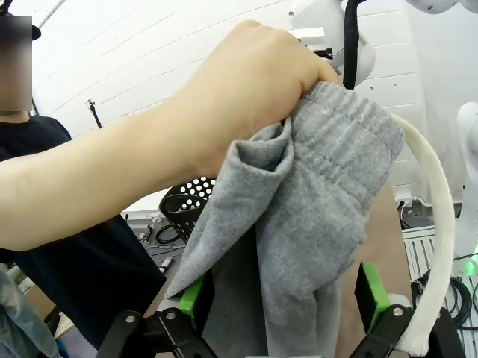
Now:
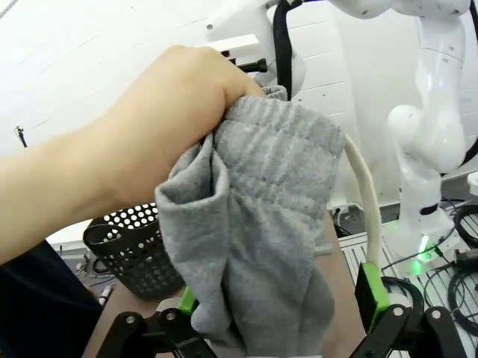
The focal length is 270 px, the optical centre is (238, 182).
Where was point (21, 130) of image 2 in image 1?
[92, 104]
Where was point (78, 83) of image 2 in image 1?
[150, 61]
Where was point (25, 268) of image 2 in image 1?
[96, 231]
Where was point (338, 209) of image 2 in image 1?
[402, 202]
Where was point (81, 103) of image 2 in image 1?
[153, 80]
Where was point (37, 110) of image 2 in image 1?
[108, 85]
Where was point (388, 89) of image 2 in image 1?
[458, 84]
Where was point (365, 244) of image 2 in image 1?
[425, 238]
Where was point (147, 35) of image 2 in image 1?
[220, 17]
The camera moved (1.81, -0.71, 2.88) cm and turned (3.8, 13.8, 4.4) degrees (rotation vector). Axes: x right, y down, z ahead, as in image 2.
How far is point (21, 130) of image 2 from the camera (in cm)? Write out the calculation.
In image 1: (92, 104)
Lens distortion: too large to triangulate
Depth by eye ≈ 137.4 cm
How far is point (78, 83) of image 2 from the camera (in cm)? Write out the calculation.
In image 1: (150, 61)
Lens distortion: too large to triangulate
Depth by eye ≈ 165.3 cm
